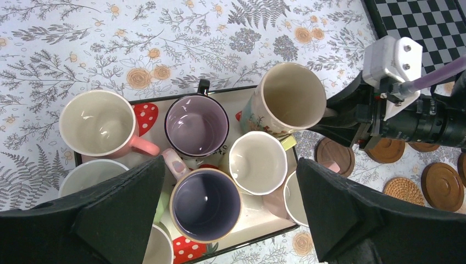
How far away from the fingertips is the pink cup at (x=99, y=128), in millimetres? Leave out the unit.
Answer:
300
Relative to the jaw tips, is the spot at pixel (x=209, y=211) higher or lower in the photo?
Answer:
lower
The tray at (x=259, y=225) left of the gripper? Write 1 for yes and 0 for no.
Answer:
0
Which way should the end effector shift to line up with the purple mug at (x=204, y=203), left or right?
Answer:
left
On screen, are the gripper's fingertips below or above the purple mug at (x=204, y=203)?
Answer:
above
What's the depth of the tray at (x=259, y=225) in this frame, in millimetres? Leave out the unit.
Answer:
404
